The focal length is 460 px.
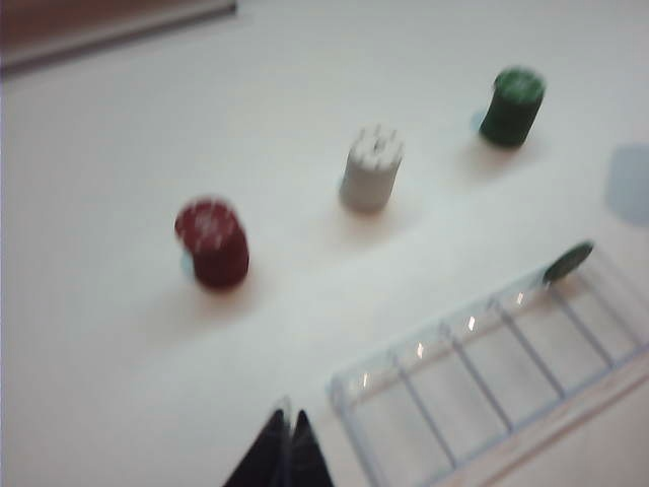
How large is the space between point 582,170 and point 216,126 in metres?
0.32

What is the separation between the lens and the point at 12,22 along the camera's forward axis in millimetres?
472

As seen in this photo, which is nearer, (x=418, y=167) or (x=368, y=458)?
(x=368, y=458)

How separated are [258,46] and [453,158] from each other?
9.04 inches

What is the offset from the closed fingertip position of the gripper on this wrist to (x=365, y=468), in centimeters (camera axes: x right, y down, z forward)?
(2.8, 8.9, 16.8)

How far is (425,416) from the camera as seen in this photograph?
0.913ft

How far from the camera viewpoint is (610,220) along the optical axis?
1.184ft

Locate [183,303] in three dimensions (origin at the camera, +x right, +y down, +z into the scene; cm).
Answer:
(-10.3, 4.0, 31.6)

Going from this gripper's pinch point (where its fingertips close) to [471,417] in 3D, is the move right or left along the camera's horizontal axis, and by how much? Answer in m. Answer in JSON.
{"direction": "right", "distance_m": 0.092}

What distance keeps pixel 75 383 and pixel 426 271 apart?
0.24 meters

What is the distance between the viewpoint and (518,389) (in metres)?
0.29

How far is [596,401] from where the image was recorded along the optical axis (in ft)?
0.94

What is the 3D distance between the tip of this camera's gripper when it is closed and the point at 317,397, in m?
0.20

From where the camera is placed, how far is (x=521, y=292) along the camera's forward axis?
32.5cm

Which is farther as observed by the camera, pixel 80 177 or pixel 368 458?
pixel 80 177

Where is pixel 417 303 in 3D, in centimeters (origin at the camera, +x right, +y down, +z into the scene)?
(5.8, 4.1, 31.9)

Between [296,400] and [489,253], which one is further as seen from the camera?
[489,253]

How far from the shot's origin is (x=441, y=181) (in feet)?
1.24

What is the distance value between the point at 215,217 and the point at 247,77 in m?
0.21

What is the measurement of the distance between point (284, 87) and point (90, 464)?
1.096 ft

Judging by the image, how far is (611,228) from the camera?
1.170 ft

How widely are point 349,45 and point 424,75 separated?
8.4 cm

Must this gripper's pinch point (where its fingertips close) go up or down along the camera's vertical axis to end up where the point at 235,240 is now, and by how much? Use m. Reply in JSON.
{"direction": "up", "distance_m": 0.040}

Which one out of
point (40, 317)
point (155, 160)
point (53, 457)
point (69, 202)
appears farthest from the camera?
point (155, 160)

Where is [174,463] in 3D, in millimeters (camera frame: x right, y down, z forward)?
(-89, 123, 261)

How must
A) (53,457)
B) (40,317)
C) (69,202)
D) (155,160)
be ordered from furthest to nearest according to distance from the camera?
1. (155,160)
2. (69,202)
3. (40,317)
4. (53,457)

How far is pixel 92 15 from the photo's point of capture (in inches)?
18.91
